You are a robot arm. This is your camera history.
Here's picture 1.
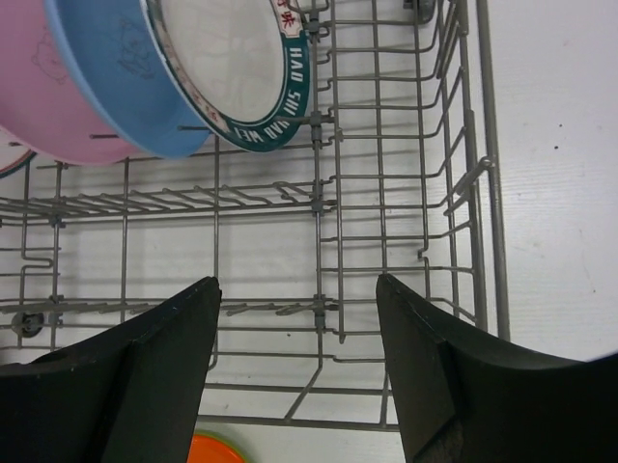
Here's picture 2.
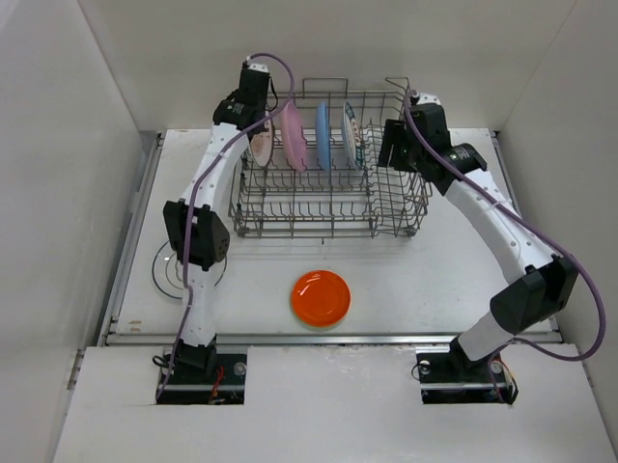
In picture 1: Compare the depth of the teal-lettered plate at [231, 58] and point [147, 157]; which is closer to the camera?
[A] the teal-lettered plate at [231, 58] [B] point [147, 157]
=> [A]
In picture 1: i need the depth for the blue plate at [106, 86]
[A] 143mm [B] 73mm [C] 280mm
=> [C]
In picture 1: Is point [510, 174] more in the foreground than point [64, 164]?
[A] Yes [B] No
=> [A]
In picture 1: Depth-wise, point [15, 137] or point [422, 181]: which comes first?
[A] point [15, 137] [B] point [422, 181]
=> [A]
